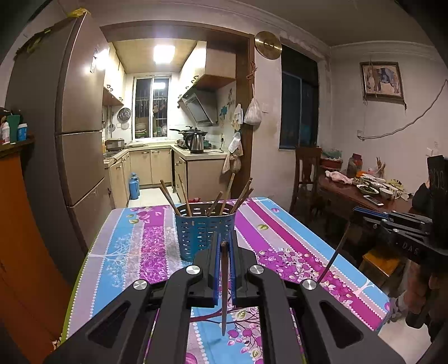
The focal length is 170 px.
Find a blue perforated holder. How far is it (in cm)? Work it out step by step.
Position in the image: (195, 231)
Endpoints: (177, 234), (234, 227)
Apparent size = √((234 − 177)² + (234 − 227)²) = 57 px
Actual size ≈ 14.5 cm
Depth = focal length × actual size ÷ apparent size = 170 × 14.5 ÷ 57 = 43.2 cm
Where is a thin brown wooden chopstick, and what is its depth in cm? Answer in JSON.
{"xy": [213, 205], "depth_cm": 45.8}
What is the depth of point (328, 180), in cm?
123.1
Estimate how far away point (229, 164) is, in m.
1.761
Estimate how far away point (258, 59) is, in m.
1.338
